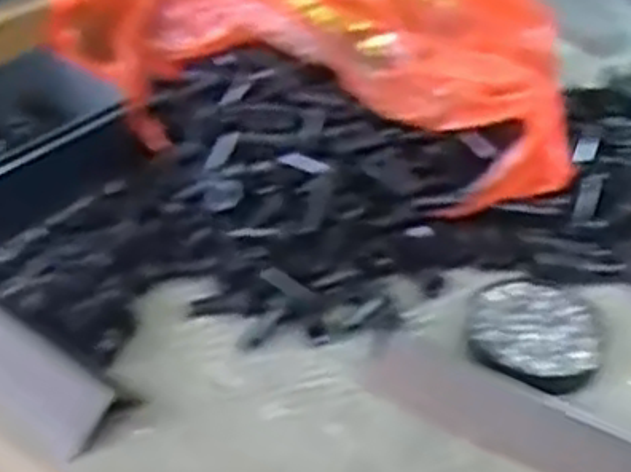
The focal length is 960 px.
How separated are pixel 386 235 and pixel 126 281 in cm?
17.0

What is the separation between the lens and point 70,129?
0.647 m

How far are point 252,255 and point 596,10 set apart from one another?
1.949 ft

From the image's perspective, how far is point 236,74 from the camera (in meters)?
0.698

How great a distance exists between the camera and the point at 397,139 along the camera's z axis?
26.12 inches

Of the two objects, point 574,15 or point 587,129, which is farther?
point 574,15

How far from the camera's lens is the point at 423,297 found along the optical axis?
62.2 cm

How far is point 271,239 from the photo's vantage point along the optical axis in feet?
2.037

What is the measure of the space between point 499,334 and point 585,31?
1.723 ft

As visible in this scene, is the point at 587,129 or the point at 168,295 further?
the point at 587,129

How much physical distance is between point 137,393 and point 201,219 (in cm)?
14.2

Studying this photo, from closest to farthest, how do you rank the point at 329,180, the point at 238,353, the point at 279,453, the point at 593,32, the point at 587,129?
the point at 279,453, the point at 238,353, the point at 329,180, the point at 587,129, the point at 593,32

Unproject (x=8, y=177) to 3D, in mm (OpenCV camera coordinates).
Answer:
(-192, -37, 619)

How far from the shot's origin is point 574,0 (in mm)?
1015

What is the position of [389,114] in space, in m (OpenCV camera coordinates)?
(0.053, -0.087, 0.684)

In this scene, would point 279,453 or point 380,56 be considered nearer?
point 279,453

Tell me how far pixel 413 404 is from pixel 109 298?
186 mm

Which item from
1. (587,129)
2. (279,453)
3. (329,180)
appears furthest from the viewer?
(587,129)

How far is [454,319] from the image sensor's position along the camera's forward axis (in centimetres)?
60.7

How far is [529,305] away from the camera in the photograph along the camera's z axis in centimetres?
61.6

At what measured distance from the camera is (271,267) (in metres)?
0.594

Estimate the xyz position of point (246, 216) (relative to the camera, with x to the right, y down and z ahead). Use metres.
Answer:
(-0.045, -0.013, 0.632)
